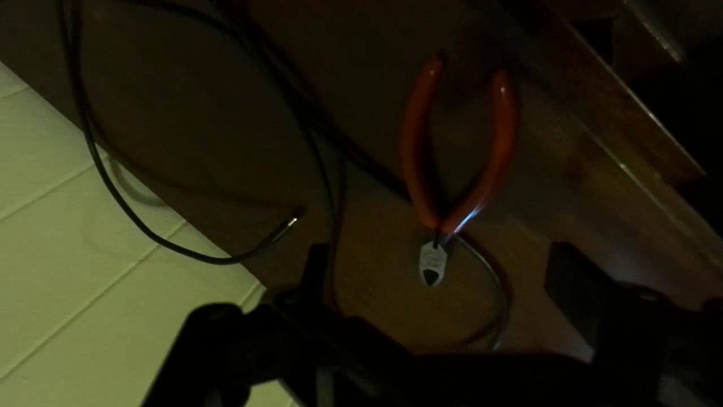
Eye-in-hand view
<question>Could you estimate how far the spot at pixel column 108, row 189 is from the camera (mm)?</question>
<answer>Its depth is about 319 millimetres.</answer>
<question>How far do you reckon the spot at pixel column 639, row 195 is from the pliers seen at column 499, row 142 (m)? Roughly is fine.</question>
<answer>I get 0.06 metres.</answer>
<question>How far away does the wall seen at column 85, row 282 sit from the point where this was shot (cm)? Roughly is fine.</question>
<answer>The camera is 29 centimetres from the wall seen at column 85, row 282.</answer>
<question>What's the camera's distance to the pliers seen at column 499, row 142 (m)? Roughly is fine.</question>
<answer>It's about 0.18 metres away.</answer>
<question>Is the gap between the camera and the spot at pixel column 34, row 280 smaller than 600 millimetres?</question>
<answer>yes</answer>
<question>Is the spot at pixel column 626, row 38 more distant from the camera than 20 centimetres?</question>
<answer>yes</answer>
